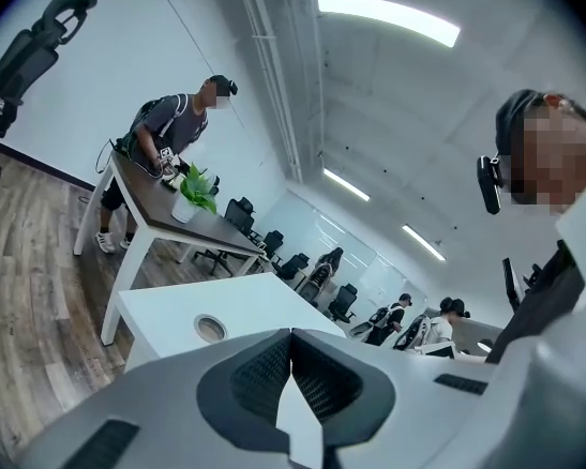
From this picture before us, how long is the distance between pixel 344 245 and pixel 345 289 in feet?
4.033

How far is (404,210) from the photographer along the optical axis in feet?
12.901

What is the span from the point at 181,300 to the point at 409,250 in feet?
16.965

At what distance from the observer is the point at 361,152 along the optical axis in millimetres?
3562

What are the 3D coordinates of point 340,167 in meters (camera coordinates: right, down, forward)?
(1.302, -1.869, 4.291)

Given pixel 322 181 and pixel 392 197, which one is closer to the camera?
pixel 392 197

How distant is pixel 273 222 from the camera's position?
15.902 feet

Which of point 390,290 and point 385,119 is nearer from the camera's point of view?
point 385,119

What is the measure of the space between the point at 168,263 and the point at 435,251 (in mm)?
4660

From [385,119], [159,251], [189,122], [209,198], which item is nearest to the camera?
[209,198]

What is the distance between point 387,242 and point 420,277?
141.9 centimetres

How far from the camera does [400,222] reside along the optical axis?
423.7cm

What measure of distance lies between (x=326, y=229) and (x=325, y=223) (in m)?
0.193

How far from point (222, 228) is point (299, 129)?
3.551 metres

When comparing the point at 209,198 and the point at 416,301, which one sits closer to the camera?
the point at 209,198

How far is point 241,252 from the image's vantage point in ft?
3.875

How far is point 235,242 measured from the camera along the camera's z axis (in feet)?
3.476

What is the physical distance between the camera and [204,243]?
29.35 inches

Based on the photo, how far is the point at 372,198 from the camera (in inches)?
179.71

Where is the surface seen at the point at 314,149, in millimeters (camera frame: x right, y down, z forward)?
(568, -2259, 4055)

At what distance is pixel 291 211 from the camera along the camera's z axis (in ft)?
15.872

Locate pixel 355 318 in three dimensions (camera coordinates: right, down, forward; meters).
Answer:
(1.669, 2.215, 3.830)

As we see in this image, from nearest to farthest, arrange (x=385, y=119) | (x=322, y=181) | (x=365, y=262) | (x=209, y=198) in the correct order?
(x=209, y=198), (x=385, y=119), (x=365, y=262), (x=322, y=181)
